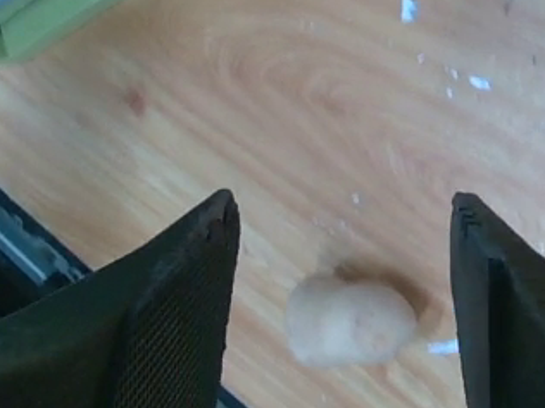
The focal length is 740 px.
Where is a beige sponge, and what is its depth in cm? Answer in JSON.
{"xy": [349, 322], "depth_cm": 29.3}
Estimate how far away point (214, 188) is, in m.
0.368
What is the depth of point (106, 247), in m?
0.423
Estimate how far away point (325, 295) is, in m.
0.302
